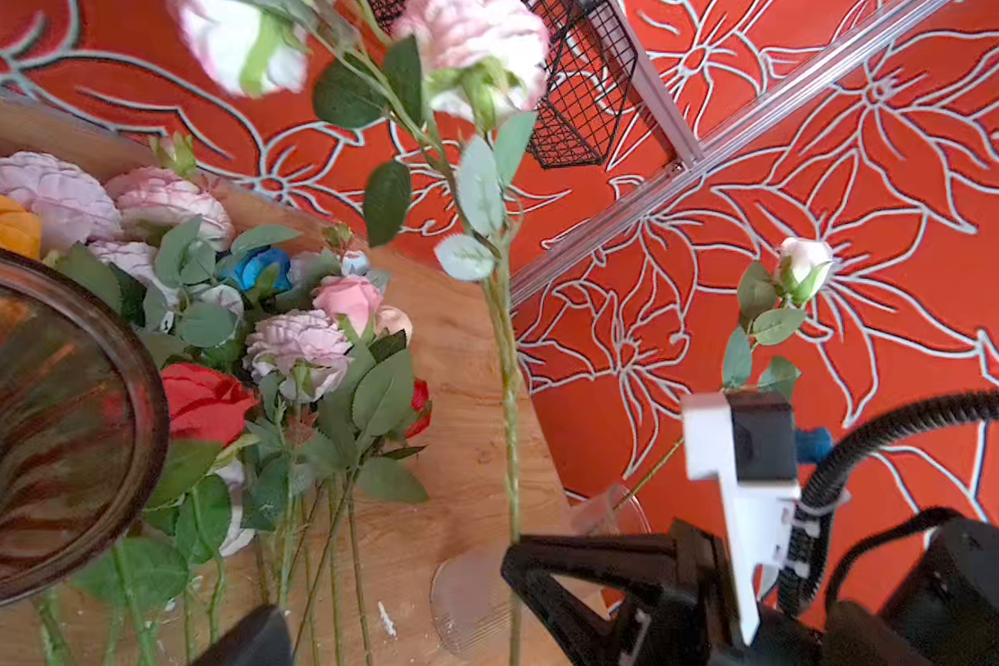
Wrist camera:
Should a hand pushing the pink bloom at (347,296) toward the gripper rest on its right side, camera's view?
Answer:
No
After spinning the image a half circle, would the red rose at (211,401) lie right or left of centre?
Answer:
Right
Which way should the gripper move sideways to back away from the pink bloom, left or right, from the camera's view?
Answer:
Right
From which side should air be blown at the red rose at (211,401) to move it toward the photo's middle, right or left?
Answer:
Left
